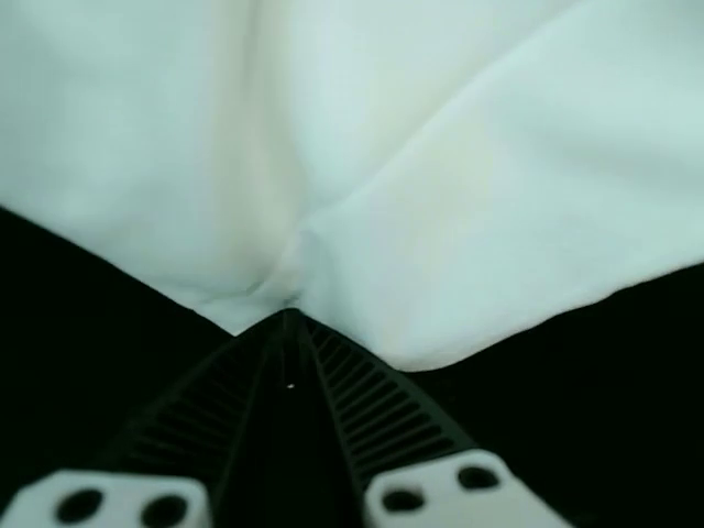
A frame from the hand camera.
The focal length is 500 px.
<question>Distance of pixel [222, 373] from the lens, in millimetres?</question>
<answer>115 millimetres</answer>
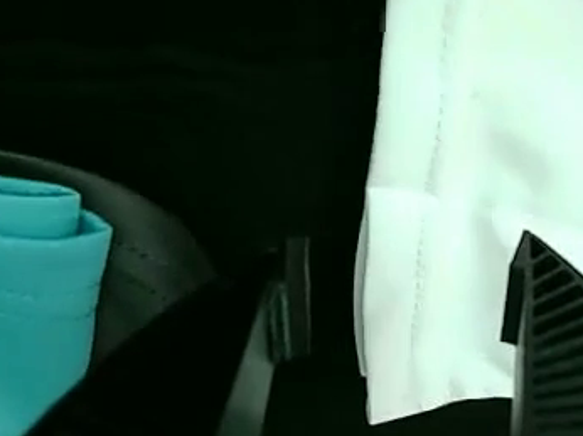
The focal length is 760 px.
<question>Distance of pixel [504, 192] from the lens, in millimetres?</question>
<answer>164 millimetres</answer>
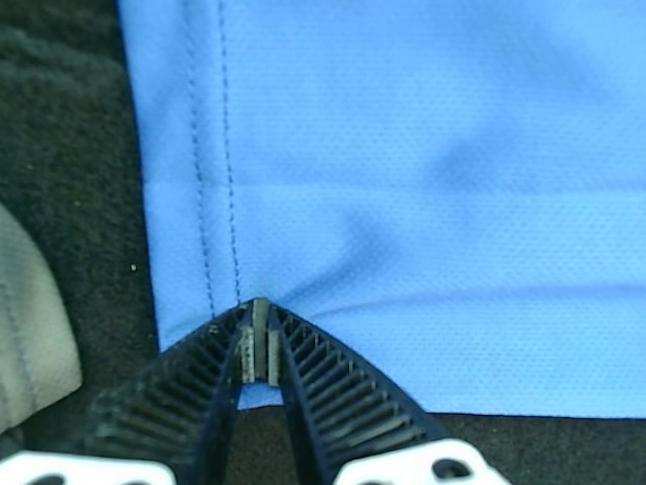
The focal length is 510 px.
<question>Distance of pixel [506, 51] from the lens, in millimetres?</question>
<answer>117 millimetres</answer>
